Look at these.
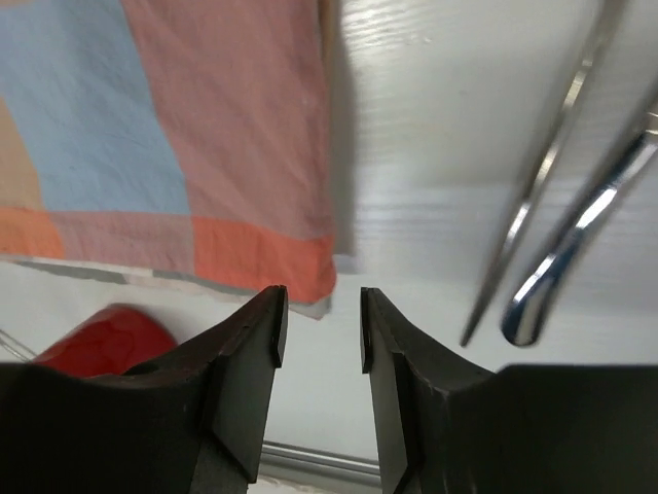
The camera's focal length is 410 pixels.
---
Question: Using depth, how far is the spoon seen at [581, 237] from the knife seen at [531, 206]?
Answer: 2.4 cm

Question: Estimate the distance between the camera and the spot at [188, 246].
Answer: 22.3 cm

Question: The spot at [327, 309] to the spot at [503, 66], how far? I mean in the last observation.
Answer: 15.0 cm

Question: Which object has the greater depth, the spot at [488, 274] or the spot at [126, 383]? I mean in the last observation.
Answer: The spot at [488, 274]

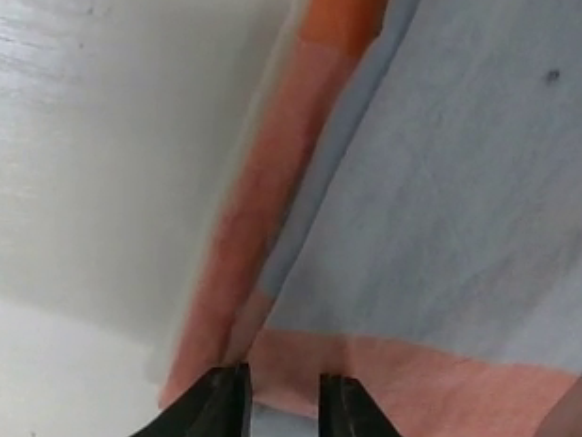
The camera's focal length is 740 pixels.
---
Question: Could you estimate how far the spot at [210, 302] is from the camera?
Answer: 13.6 cm

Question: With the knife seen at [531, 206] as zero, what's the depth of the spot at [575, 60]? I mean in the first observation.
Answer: -3.0 cm

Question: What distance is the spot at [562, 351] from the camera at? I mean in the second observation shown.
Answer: 14.7 cm

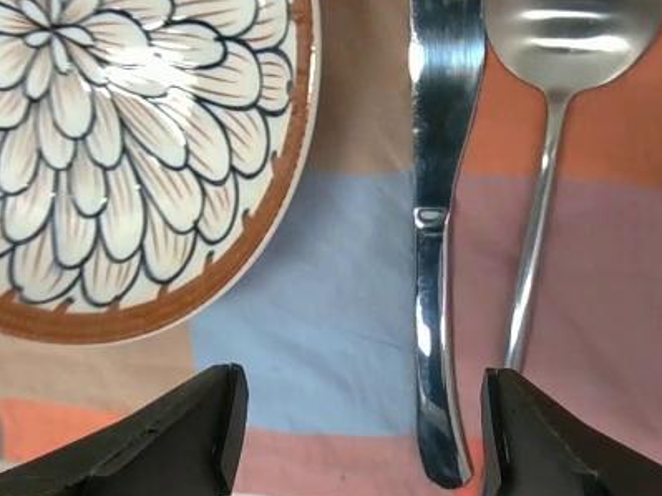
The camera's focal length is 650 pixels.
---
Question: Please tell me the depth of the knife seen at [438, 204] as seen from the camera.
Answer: 21.1 cm

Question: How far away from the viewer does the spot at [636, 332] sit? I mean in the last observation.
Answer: 19.7 cm

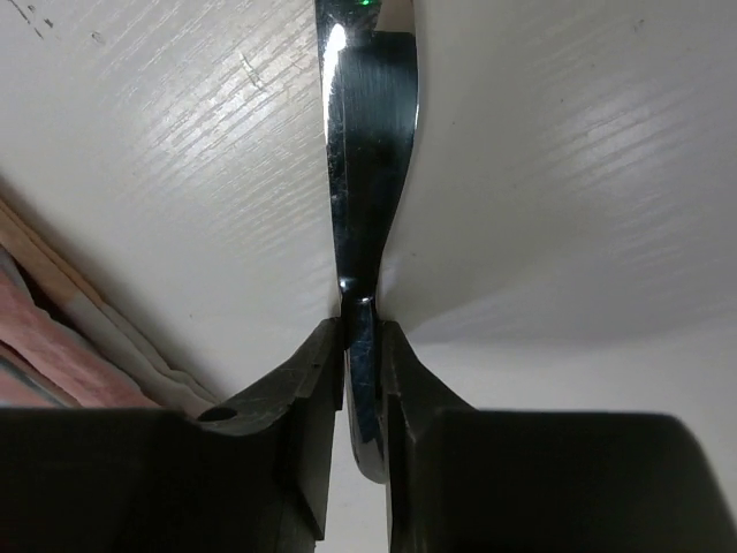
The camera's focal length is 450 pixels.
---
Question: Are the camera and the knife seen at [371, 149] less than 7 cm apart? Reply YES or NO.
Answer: NO

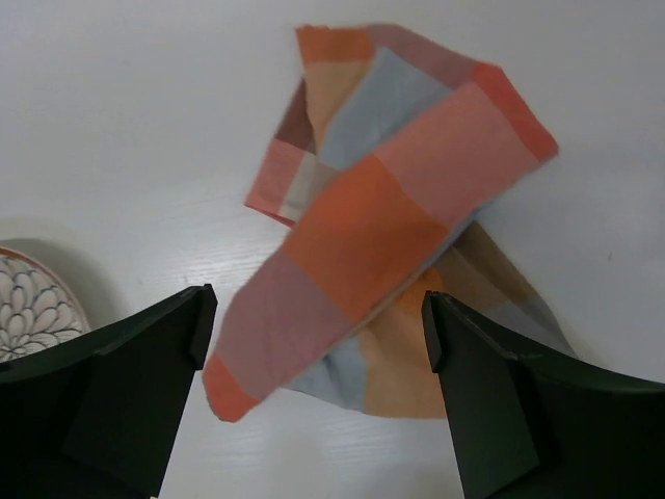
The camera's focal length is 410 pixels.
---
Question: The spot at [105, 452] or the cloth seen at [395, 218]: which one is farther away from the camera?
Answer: The cloth seen at [395, 218]

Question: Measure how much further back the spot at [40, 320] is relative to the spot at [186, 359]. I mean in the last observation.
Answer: 24.6 cm

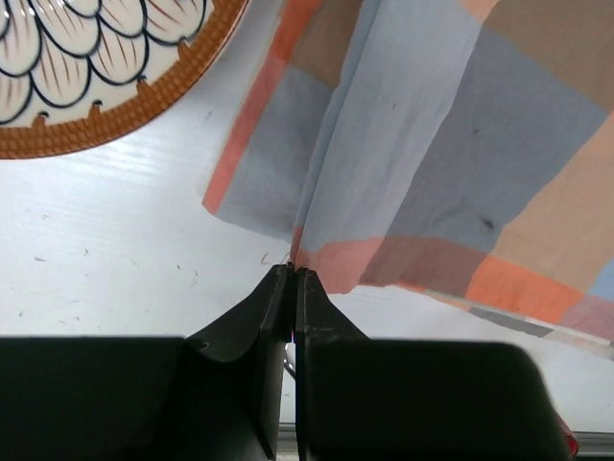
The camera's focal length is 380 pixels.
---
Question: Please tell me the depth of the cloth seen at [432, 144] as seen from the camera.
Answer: 20.2 cm

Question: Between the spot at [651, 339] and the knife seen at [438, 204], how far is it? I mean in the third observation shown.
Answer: 8.0 cm

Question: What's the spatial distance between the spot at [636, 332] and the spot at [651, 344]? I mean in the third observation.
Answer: 0.6 cm

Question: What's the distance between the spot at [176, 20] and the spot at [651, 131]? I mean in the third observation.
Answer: 15.1 cm

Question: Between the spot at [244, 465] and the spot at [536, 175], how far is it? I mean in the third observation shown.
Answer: 16.4 cm

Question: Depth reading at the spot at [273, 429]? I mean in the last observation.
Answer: 10.0 cm

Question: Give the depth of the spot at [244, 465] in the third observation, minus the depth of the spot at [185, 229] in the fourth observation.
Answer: 13.3 cm

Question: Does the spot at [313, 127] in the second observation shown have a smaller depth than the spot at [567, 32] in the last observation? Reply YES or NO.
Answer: YES

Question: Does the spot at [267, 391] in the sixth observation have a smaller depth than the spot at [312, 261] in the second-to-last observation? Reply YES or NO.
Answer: YES

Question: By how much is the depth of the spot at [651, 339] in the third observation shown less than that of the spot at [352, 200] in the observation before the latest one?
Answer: 12.4 cm

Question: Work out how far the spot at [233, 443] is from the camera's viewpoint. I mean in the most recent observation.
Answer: 6.3 cm

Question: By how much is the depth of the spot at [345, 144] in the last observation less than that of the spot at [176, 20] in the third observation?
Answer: 3.1 cm

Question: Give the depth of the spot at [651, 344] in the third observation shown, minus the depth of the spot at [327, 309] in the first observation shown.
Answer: -3.8 cm

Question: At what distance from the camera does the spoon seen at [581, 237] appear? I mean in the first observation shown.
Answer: 16.5 cm

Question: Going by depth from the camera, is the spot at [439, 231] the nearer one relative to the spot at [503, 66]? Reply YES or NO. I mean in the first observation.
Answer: NO

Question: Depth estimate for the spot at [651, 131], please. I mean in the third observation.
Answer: 18.4 cm

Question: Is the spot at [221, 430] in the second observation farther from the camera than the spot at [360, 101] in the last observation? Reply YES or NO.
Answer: NO

